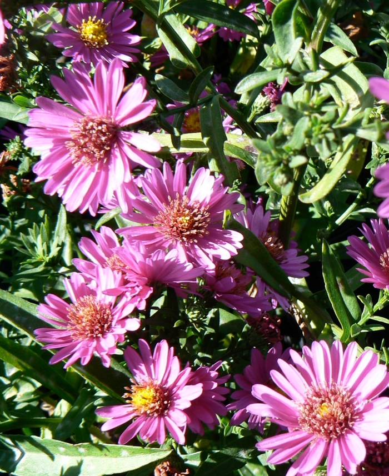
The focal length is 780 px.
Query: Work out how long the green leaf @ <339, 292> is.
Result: 26 mm.
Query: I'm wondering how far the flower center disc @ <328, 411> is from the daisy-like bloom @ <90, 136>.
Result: 82 mm.
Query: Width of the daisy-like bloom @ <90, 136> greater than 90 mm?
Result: No.
